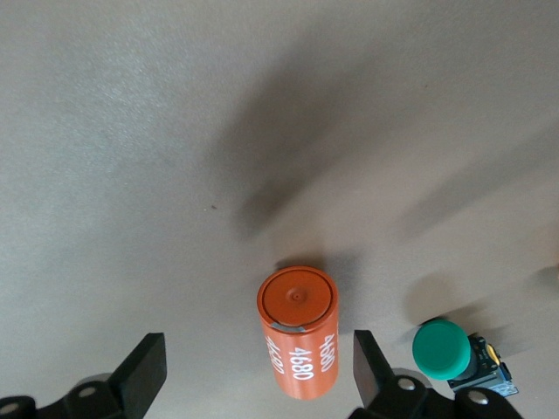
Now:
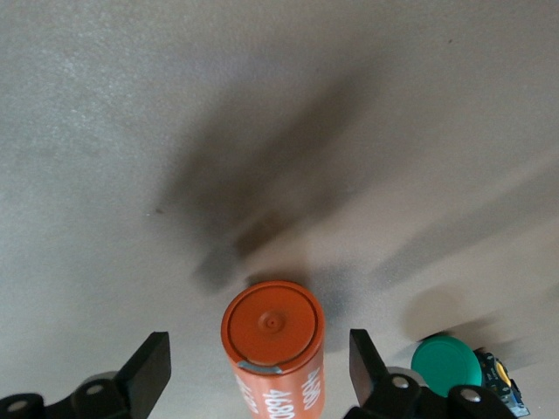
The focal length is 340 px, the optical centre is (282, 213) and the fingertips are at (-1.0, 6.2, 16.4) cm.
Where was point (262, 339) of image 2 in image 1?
[289, 307]
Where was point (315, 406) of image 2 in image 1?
[330, 370]
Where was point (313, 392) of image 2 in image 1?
[328, 356]
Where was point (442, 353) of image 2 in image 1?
[439, 335]
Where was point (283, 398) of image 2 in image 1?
[305, 356]
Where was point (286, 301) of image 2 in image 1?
[308, 281]
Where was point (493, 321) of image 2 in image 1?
[483, 307]
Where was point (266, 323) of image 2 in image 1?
[292, 296]
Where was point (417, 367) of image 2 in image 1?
[417, 349]
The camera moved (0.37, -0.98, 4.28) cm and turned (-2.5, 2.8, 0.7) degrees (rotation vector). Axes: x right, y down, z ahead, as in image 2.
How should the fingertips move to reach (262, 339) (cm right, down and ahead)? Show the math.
In image 1: (289, 307)
Lens distortion: small
Corrected for the turn = (289, 307) rotated by (2.5, -2.8, -0.7) degrees = (273, 291)
Shift in y = 291 - 339 = -48 px
Pixels from centre = 291 - 213 = 78 px
Depth = (focal length * move down - pixels from centre * move ahead) / shift = (340 * (-0.98) - 78 * 4.28) / (-48) = (-333.2 - 333.84) / (-48) = -667.04 / (-48) = 13.9 cm
Right of the camera = (x - centre x) * depth / focal length = (262 - 282) * 13.9 / 340 = -0.8 cm
Down from the camera = (y - centre y) * depth / focal length = (339 - 213) * 13.9 / 340 = 5.2 cm
From the fingertips = (right, down, depth) - fingertips = (-0.8, 5.2, 13.9) - (-1.0, 6.2, 16.4) = (0.2, -1.0, -2.5) cm
Would closing now pinch that exact spot? maybe
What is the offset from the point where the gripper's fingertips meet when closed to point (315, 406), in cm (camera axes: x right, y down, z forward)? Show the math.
In image 1: (330, 370)
Lens distortion: small
Corrected for the turn = (330, 370) rotated by (2.5, -2.8, -0.7) degrees = (314, 351)
Shift in y = 351 - 406 = -55 px
Pixels from centre = 351 - 213 = 138 px
Depth = (focal length * move down - pixels from centre * move ahead) / shift = (340 * (-0.98) - 138 * 4.28) / (-55) = (-333.2 - 590.64) / (-55) = -923.84 / (-55) = 16.8 cm
Right of the camera ≈ 1.7 cm
Down from the camera ≈ 9.7 cm
From the fingertips = (right, down, depth) - fingertips = (1.7, 9.7, 16.8) - (-1.0, 6.2, 16.4) = (2.7, 3.5, 0.4) cm
Would closing now pinch that exact spot? no
